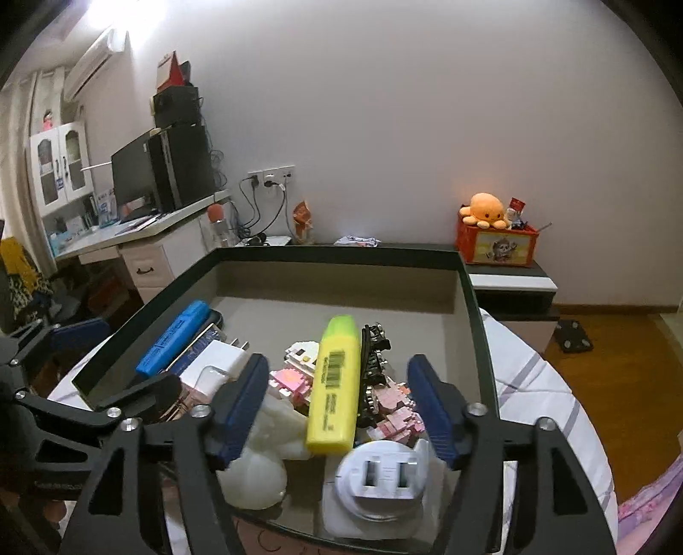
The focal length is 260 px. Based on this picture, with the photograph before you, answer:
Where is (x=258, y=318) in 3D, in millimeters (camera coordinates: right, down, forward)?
(-80, 26, 262)

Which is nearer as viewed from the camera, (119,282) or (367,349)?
(367,349)

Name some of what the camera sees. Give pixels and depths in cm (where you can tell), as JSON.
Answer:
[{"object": "box", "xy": [342, 254], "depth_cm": 25.8}, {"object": "yellow highlighter", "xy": [335, 384]}]

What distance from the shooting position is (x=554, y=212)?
36.00 inches

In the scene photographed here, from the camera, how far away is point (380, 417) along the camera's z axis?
128 millimetres

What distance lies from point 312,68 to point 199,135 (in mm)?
590

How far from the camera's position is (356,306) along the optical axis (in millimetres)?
262

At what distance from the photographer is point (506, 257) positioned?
0.899 metres

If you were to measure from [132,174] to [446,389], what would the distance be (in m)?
1.701

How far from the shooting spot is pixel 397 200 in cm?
109.0

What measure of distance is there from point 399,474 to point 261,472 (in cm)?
6.2

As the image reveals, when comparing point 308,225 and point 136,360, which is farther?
point 308,225

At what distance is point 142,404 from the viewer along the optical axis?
0.294ft

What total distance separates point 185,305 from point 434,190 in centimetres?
107.8

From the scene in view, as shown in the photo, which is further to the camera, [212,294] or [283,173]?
[283,173]

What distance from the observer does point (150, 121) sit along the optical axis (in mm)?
1019

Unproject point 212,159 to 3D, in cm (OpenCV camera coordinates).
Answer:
(-63.5, -68.4, 111.6)

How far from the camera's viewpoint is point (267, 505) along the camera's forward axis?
93 millimetres
